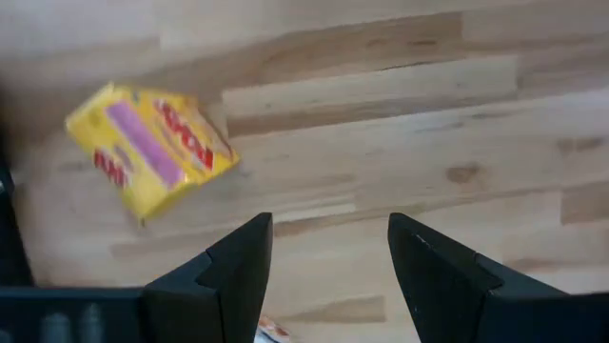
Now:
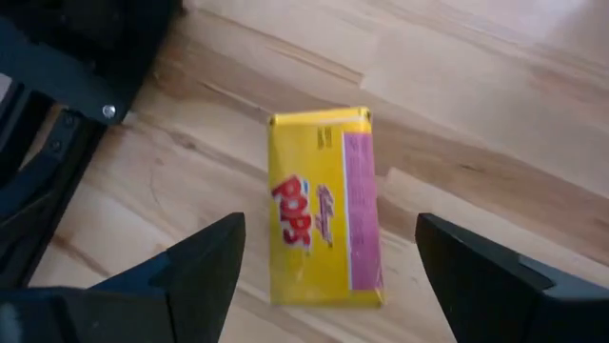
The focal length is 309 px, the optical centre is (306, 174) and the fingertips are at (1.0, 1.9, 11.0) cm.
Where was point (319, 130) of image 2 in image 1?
[87, 116]
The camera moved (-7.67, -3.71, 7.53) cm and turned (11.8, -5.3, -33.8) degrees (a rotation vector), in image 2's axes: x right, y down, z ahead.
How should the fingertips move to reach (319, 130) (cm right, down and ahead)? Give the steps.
In image 1: (87, 116)
Lens distortion: small
Without the rotation = (87, 116) rotated by (-11.8, 5.3, 33.8) degrees = (180, 86)
Parallax in x = 180 − 319 = -139 px
Pixels from centre = 180 − 306 = -126 px
Depth = (focal length × move right − pixels from centre × move ahead) / parallax = (309 × (-7.67) − (-126) × 7.53) / (-139) = (-2370.03 − (-948.78)) / (-139) = -1421.25 / (-139) = 10.2 cm
Right of the camera = (x − centre x) × depth / focal length = (319 − 306) × 10.2 / 309 = 0.4 cm
Down from the camera = (y − centre y) × depth / focal length = (130 − 174) × 10.2 / 309 = -1.5 cm
Offset = (right, down, depth) − fingertips = (0.4, -1.5, 10.2) − (1.0, 1.9, 11.0) = (-0.6, -3.4, -0.8) cm
If I closed now, would that point be between the fingertips? no
